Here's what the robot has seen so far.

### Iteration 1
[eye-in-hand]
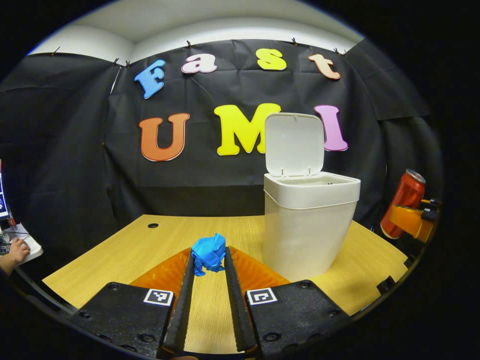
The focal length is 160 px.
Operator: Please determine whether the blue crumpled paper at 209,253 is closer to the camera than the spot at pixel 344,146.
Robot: yes
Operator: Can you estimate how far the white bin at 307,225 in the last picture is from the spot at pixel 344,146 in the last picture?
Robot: It's about 27.1 in.

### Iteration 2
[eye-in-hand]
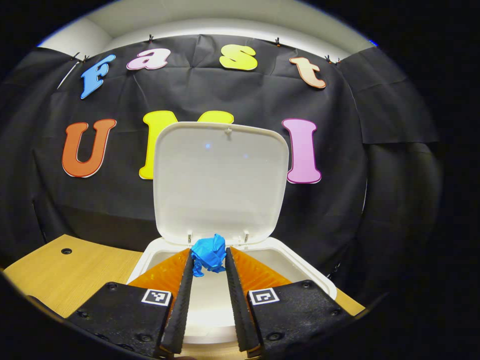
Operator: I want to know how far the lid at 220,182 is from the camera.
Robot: Approximately 8.1 in.
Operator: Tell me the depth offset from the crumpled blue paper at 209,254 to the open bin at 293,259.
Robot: by 1.7 in
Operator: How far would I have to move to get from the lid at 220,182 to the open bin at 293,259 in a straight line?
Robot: approx 5.9 in

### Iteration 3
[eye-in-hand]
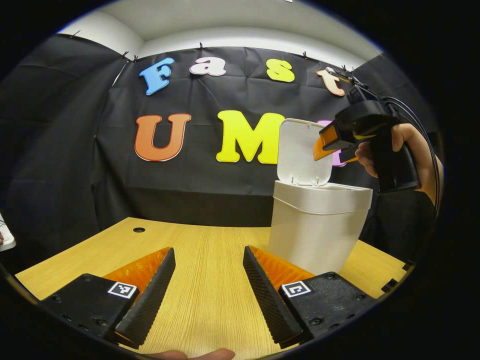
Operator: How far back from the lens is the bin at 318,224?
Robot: Approximately 9.1 in.
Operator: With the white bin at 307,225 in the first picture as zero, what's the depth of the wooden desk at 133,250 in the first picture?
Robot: 4.9 in more distance.
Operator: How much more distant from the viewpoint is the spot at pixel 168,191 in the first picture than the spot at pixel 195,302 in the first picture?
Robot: 20.4 in more distance.
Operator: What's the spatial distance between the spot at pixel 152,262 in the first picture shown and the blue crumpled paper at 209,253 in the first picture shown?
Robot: I'd say 14.5 in.
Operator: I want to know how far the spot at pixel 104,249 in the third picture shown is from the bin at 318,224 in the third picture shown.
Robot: Best guess: 20.9 in.
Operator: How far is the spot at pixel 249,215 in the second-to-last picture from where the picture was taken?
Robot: Looks like 8.8 in.
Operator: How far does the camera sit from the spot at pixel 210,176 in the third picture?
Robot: About 27.7 in from the camera.
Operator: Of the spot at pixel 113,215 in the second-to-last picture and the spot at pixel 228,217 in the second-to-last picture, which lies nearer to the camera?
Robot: Looks like the spot at pixel 228,217 in the second-to-last picture.
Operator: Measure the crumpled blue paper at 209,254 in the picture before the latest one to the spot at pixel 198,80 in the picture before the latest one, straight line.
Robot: 27.1 in
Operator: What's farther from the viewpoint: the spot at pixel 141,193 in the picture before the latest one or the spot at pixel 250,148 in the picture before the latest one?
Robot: The more distant is the spot at pixel 141,193 in the picture before the latest one.
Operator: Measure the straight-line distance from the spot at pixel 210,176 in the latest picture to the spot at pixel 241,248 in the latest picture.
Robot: Approximately 14.9 in.
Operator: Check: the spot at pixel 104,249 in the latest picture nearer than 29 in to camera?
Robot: yes
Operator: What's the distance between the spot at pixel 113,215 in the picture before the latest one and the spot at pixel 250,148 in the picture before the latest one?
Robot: They're about 22.1 in apart.
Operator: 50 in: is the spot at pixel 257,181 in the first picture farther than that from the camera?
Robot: no
